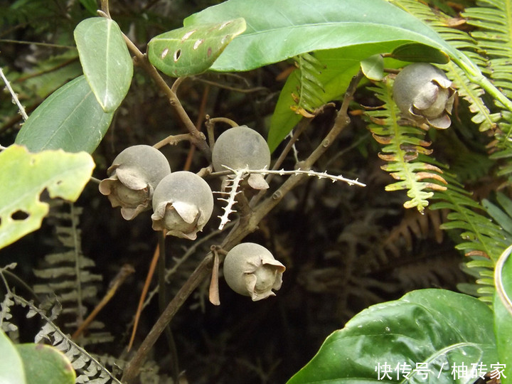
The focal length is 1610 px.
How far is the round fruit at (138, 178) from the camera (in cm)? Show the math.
Opposite edges: (160, 152), (121, 216)
Actual size ~ 2.8 cm
Apparent size = sqrt((160 - 121)**2 + (216 - 152)**2) = 75 px
Depth = focal length * actual size / apparent size = 1610 * 2.8 / 75 = 60.1 cm
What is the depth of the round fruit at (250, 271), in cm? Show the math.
Opposite edges: (222, 270), (285, 270)
Actual size ~ 2.4 cm
Apparent size = 285 - 222 = 63 px
Depth = focal length * actual size / apparent size = 1610 * 2.4 / 63 = 61.3 cm
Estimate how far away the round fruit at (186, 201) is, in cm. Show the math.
Opposite edges: (182, 171), (182, 238)
Actual size ~ 2.5 cm
Apparent size = 238 - 171 = 67 px
Depth = focal length * actual size / apparent size = 1610 * 2.5 / 67 = 60.1 cm
